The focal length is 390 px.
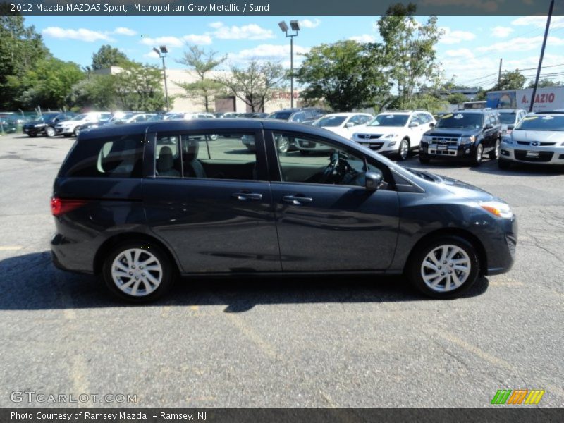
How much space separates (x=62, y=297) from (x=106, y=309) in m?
0.61

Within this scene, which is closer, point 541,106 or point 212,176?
point 212,176

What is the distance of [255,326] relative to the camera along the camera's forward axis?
10.7 ft

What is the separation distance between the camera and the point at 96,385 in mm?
2576

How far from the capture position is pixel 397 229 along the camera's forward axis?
355 cm

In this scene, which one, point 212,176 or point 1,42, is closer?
point 212,176

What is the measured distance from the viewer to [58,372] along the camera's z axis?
271 centimetres

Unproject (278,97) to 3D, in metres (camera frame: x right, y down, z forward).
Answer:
(-0.37, -13.21, 44.75)

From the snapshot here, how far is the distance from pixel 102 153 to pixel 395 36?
24748 millimetres

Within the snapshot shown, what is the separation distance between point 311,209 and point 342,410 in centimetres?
169

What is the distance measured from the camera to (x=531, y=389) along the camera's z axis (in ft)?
8.16

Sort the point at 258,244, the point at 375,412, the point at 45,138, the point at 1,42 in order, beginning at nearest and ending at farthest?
the point at 375,412 → the point at 258,244 → the point at 45,138 → the point at 1,42

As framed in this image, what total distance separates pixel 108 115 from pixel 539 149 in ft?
93.5

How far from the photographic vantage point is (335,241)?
141 inches

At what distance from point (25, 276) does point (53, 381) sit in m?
2.22

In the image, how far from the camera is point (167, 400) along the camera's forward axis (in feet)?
7.98

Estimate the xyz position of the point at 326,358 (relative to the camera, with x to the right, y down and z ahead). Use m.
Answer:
(0.32, 1.08, 2.83)

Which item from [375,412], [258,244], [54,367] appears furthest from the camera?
[258,244]

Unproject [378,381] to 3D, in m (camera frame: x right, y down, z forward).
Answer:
(0.65, 1.14, 2.57)

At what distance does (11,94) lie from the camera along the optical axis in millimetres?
51812

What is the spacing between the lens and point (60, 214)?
11.6 feet

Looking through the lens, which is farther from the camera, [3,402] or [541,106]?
[541,106]

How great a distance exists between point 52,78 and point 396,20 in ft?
144
